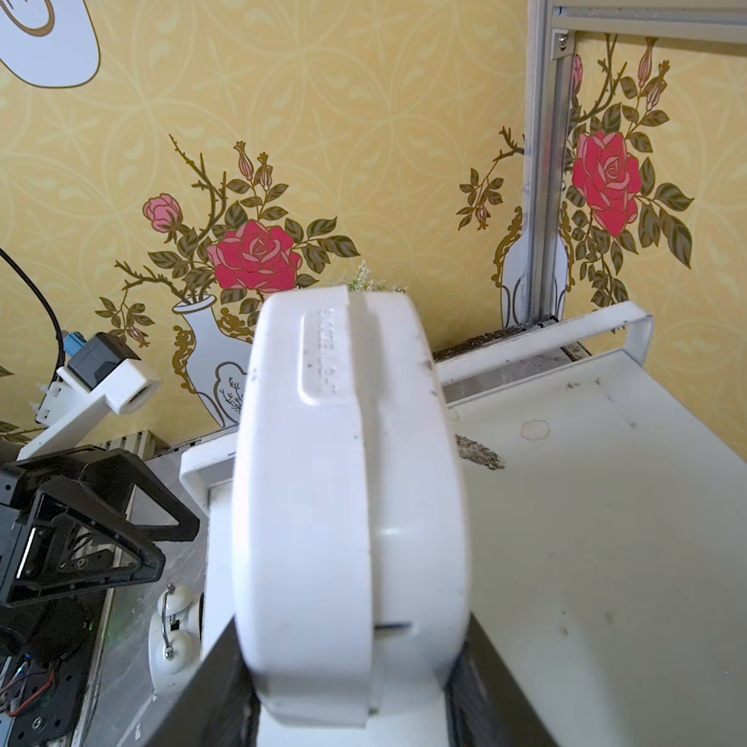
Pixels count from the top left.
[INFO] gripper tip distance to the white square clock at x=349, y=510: 4.3 cm
